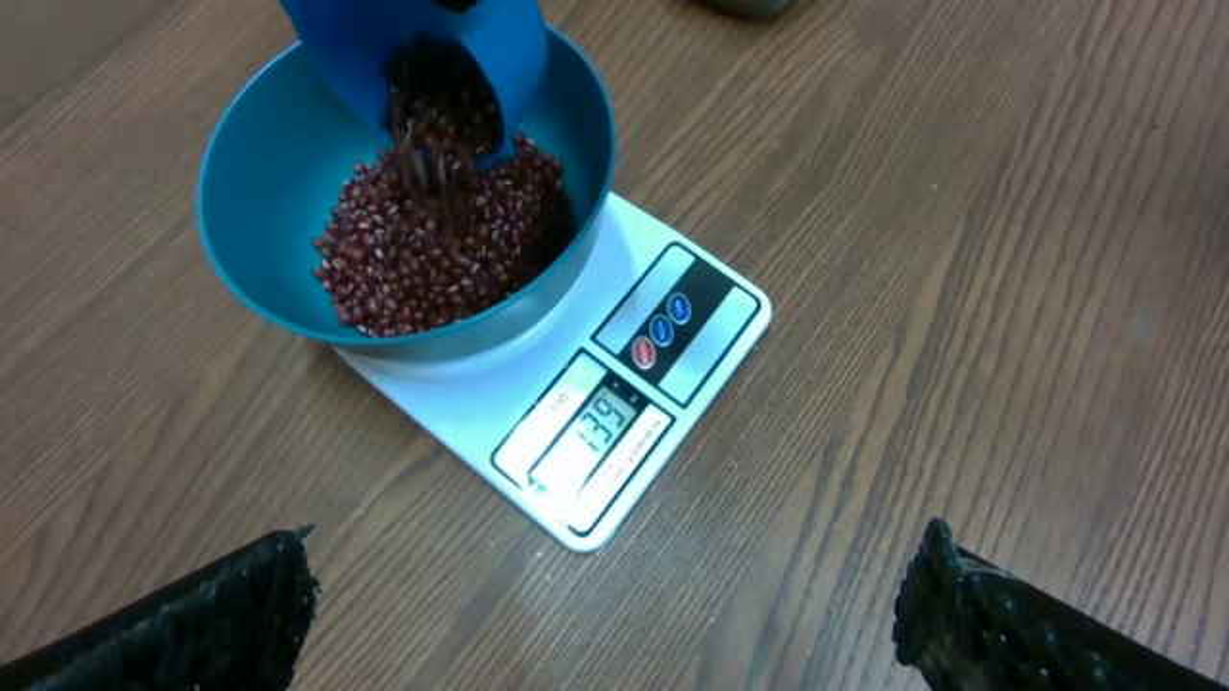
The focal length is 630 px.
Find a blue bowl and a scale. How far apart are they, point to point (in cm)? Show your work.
Blue bowl: pixel (292, 141), depth ~ 28.2 cm
Scale: pixel (565, 411), depth ~ 28.3 cm
Difference across the image ~ 17.5 cm
Depth difference = 28.3 - 28.2 = 0.1 cm
Straight-line distance = sqrt(difference across the image**2 + depth difference**2) = sqrt(17.5**2 + 0.1**2) = 17.5 cm
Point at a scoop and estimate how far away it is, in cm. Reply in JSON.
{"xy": [352, 31], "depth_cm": 22.3}
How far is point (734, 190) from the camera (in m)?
0.348
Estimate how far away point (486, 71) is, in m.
0.198
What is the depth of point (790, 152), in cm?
35.6
